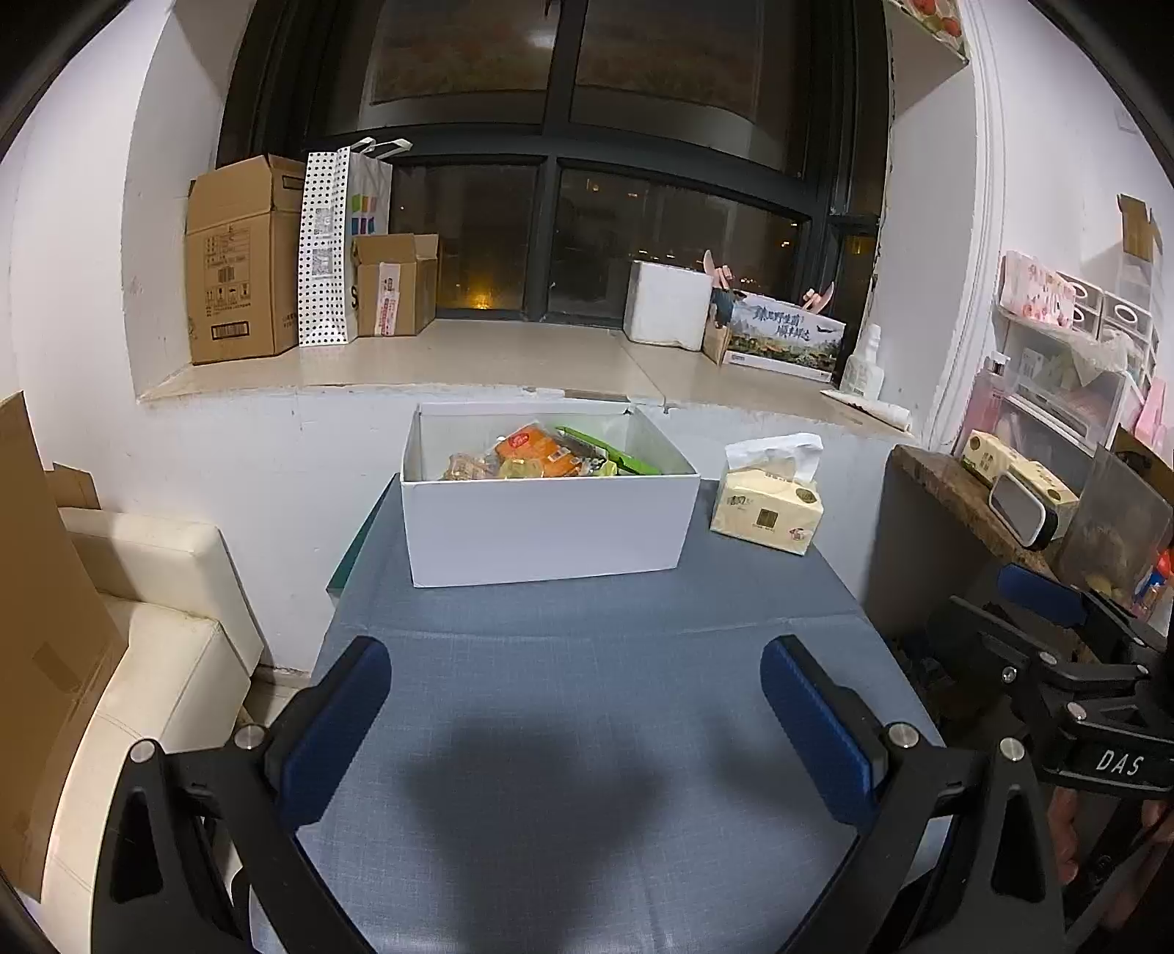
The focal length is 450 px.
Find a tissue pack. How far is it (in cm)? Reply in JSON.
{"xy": [764, 508], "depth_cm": 52.6}
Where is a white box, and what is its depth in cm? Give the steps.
Pixel: (548, 528)
Edge pixels: (402, 496), (698, 483)
Size in the image = √((698 − 402)² + (496 − 483)²) = 296 px
Real size ≈ 27.7 cm
Depth = focal length × real size / size in the image = 450 × 27.7 / 296 = 42.1 cm
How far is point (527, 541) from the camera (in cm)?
42.4
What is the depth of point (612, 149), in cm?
80.2
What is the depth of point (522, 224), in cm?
92.3
